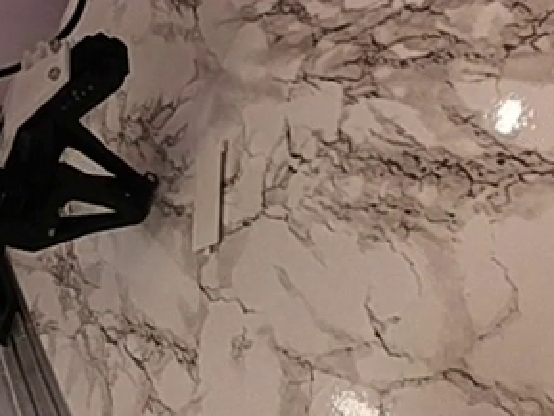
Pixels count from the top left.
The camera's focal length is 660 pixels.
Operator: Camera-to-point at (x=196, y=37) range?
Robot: Roughly 0.442 m from the viewpoint.
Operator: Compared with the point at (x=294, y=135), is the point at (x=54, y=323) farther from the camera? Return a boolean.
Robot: True
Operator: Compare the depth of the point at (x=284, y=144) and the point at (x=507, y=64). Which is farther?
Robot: The point at (x=284, y=144) lies farther out.
